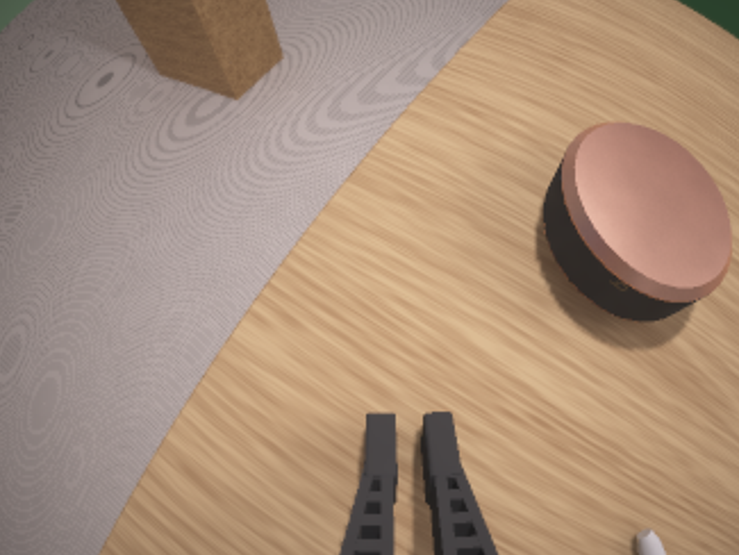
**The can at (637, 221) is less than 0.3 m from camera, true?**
yep

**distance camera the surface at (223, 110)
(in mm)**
1197 mm

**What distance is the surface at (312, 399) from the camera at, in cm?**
15.1 cm

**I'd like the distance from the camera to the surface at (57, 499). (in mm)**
783 mm

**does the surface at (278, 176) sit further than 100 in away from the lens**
nope

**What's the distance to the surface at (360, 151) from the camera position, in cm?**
107.5 cm

